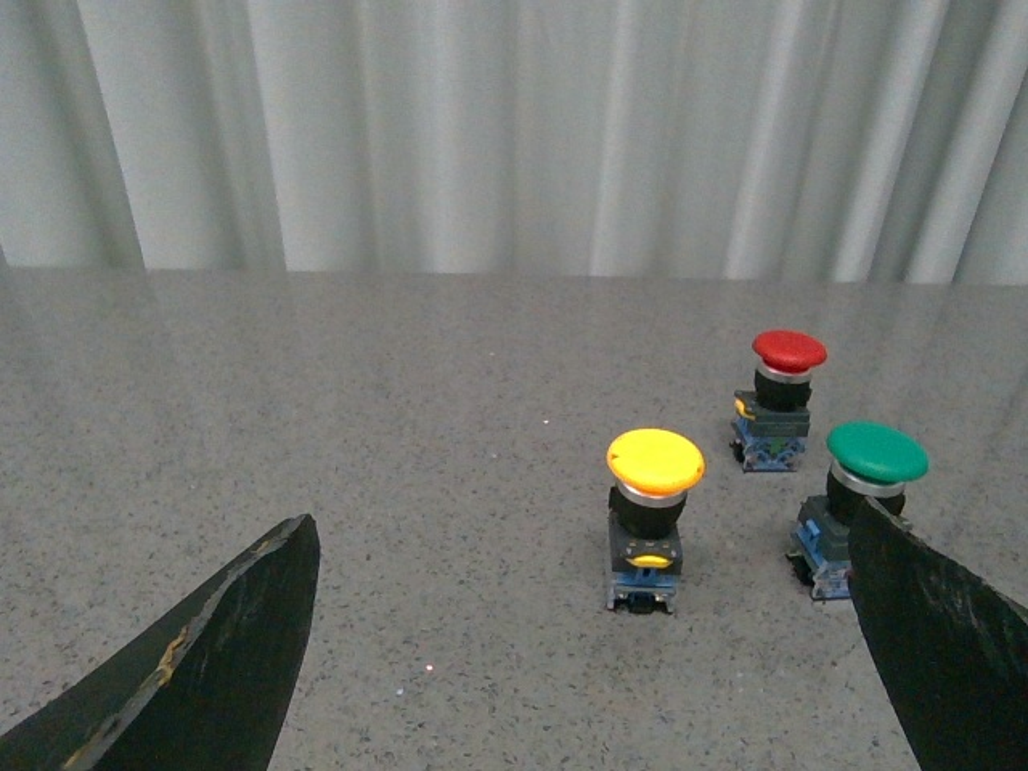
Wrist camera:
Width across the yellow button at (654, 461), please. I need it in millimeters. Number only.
38
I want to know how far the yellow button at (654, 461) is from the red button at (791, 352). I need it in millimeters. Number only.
133
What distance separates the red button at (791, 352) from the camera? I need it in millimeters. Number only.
339
